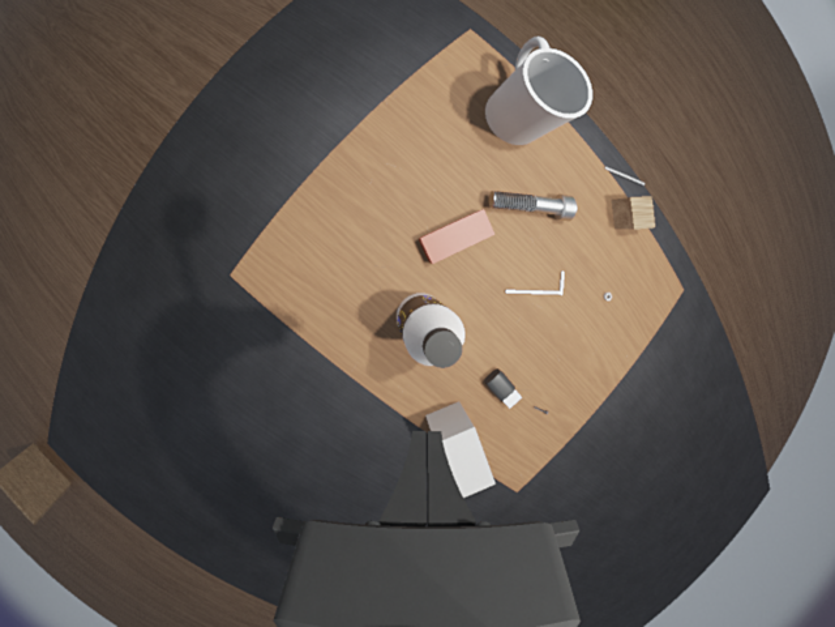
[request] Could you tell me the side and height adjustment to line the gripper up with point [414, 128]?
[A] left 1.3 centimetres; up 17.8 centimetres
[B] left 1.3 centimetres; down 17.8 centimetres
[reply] A
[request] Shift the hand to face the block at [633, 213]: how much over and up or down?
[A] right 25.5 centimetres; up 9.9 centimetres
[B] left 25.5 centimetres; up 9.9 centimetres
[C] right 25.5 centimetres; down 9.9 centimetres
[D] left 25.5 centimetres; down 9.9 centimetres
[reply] A
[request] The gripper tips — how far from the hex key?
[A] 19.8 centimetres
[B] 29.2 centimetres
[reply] B
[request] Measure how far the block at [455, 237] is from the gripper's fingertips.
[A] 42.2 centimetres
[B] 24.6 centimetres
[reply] B
